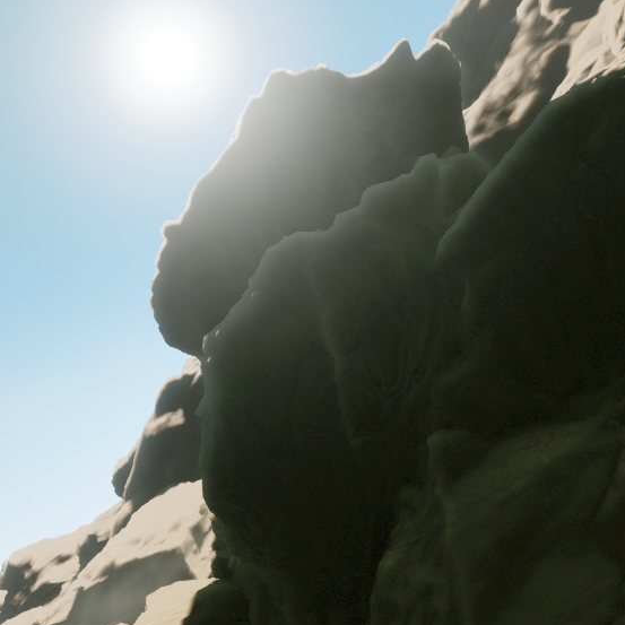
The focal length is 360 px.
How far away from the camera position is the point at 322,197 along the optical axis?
1405 inches

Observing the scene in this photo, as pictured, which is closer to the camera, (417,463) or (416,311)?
(416,311)

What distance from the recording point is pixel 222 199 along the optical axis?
3700cm

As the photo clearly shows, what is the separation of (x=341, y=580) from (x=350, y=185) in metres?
33.1

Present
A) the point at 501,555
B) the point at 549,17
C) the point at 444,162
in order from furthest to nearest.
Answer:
the point at 549,17
the point at 444,162
the point at 501,555

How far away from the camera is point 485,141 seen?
73164mm

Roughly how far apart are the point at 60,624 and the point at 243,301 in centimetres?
8260

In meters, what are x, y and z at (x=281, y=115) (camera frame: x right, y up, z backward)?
(-3.16, 20.63, -37.58)

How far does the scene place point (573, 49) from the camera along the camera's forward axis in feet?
199

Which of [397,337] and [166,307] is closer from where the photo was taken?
[397,337]

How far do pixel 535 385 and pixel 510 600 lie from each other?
7762 millimetres

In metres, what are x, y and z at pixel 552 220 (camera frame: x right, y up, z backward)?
(9.93, 3.81, -14.55)

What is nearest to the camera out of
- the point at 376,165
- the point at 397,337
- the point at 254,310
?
the point at 397,337

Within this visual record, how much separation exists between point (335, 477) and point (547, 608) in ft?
38.1

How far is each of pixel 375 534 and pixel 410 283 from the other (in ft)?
44.1

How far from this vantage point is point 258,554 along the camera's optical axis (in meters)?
20.4

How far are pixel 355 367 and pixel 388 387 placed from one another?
1773 millimetres

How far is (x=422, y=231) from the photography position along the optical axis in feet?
67.3

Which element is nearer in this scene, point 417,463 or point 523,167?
point 523,167

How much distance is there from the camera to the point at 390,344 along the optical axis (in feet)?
53.2

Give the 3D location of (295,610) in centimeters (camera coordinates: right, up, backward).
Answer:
(-84, -1526, -1891)

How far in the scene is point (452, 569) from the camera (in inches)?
399

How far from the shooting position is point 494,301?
48.8 feet
